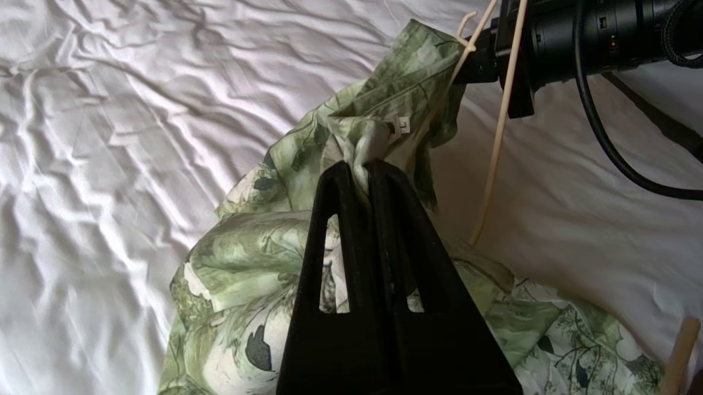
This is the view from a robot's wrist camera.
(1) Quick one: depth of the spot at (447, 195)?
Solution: 20.3 inches
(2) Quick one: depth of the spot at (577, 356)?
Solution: 17.3 inches
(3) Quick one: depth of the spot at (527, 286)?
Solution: 17.6 inches
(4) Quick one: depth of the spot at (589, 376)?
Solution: 17.3 inches
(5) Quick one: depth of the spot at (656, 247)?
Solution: 20.3 inches
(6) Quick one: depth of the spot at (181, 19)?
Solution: 23.1 inches
